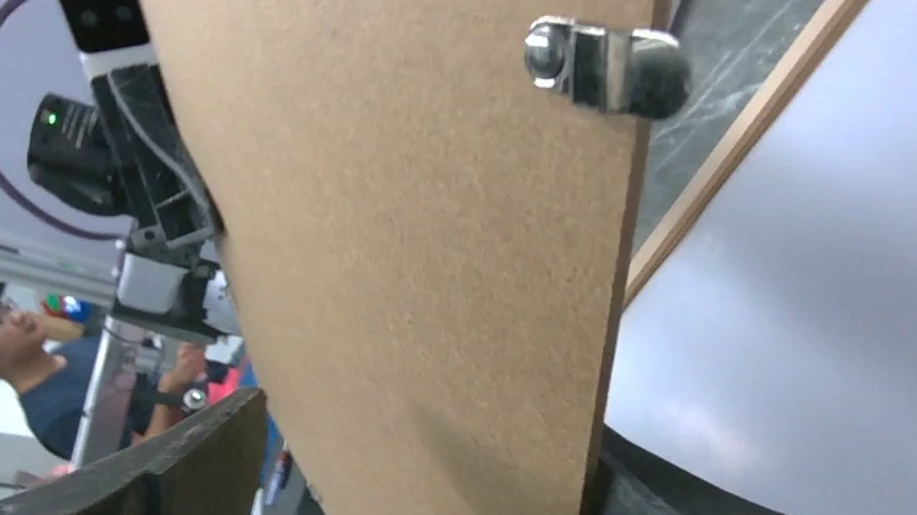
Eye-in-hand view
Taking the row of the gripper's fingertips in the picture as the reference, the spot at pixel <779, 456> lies below it.
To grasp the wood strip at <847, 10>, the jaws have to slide right.
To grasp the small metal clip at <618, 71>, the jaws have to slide right.
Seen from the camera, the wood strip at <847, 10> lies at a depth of 40.0 centimetres.
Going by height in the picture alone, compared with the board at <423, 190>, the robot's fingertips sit lower.
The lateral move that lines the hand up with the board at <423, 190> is 0.6 centimetres to the right.
